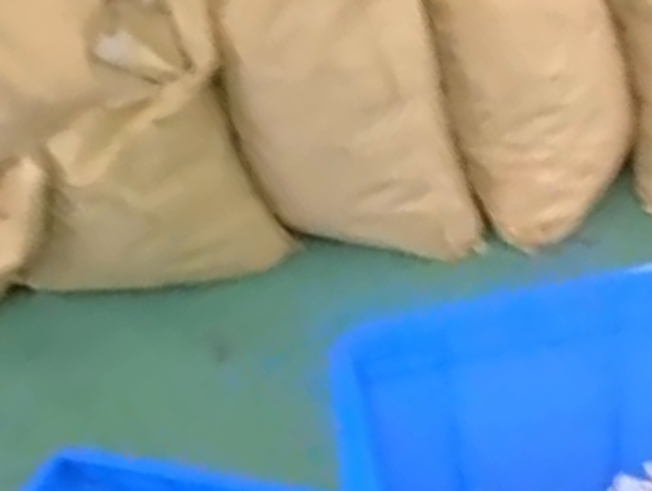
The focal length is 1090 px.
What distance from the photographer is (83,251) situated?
1.837 metres

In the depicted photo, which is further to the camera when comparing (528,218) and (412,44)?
(528,218)

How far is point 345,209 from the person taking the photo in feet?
5.731

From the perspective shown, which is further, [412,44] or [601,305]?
[412,44]

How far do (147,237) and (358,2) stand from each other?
0.495 m

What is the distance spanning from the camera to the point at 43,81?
158.4 cm

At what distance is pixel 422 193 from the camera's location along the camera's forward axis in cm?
169.9

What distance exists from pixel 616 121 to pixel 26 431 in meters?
1.089

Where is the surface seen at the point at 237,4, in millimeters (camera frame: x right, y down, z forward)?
(-125, -347, 1593)

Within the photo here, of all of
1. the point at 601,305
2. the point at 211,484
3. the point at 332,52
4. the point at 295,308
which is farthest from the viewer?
the point at 295,308

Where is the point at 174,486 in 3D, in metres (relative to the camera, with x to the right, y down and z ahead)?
(-0.166, 0.269, 1.261)

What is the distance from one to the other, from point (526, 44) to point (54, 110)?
0.714m

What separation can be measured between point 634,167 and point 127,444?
950mm

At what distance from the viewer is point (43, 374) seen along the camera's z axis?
1.883m

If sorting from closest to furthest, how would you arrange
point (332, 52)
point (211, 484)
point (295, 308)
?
point (211, 484)
point (332, 52)
point (295, 308)

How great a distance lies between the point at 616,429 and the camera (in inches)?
31.31

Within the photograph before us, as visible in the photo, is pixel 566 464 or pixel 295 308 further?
pixel 295 308

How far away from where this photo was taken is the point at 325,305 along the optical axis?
1759 mm

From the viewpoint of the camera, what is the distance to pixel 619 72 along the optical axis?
1.784 meters

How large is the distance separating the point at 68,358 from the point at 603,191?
927 mm

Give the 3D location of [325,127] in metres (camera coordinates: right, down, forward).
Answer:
(0.000, -0.180, 1.667)

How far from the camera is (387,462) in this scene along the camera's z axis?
77.7cm

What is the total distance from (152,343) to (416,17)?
2.243 feet
